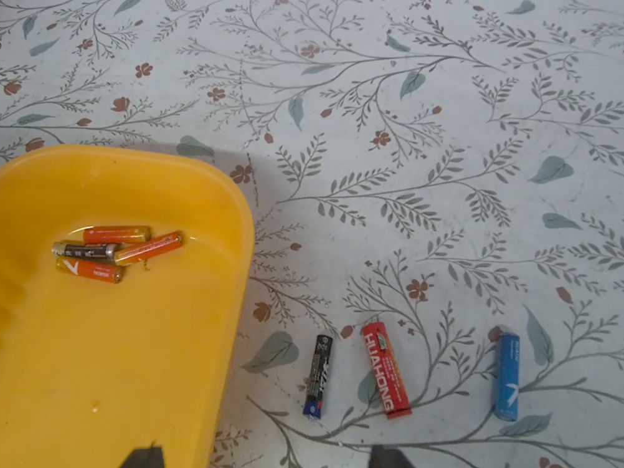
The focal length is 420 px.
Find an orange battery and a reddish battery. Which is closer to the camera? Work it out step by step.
Orange battery: pixel (85, 268), depth ≈ 27.0 cm
Reddish battery: pixel (396, 404), depth ≈ 21.9 cm
Compare the depths: 21.9 < 27.0
Closer to the camera: reddish battery
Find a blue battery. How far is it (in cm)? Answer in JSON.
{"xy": [508, 344], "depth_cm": 23.1}
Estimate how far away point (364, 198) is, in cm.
29.3
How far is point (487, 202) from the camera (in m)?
0.283
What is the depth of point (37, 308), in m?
0.268
